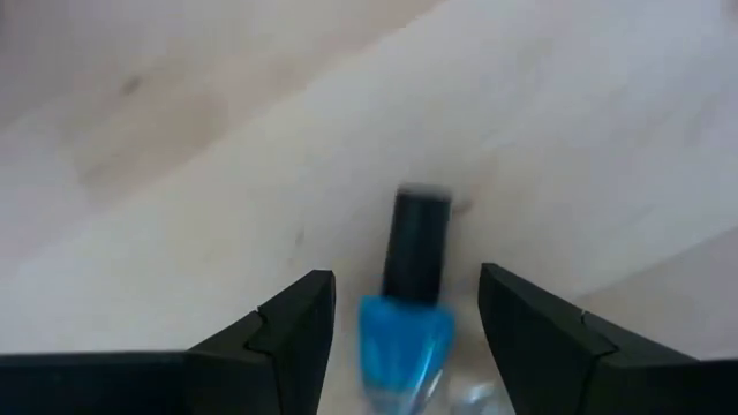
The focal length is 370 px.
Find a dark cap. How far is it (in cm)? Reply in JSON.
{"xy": [418, 241], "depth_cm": 10.3}
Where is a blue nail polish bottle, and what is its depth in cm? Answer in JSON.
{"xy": [403, 334], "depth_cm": 9.8}
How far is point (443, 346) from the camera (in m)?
0.100
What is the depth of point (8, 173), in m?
0.133
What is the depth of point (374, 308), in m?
0.102
